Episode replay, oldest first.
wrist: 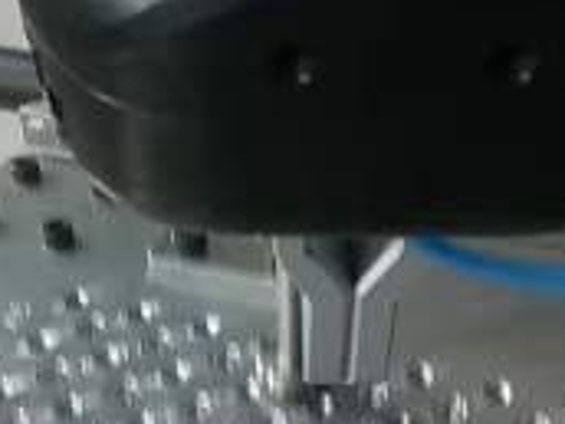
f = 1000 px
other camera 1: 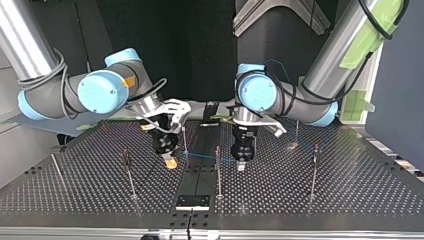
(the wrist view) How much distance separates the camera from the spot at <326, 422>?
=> 242mm
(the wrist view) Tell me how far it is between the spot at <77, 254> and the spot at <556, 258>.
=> 143mm
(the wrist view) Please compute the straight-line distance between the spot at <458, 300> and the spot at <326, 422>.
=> 61mm
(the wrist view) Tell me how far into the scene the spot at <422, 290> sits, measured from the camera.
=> 285mm
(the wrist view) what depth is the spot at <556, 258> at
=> 296mm
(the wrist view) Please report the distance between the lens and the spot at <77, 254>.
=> 302mm
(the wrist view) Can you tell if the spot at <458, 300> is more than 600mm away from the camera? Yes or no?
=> no
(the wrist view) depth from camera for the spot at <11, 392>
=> 252mm
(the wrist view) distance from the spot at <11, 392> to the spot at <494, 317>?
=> 131mm
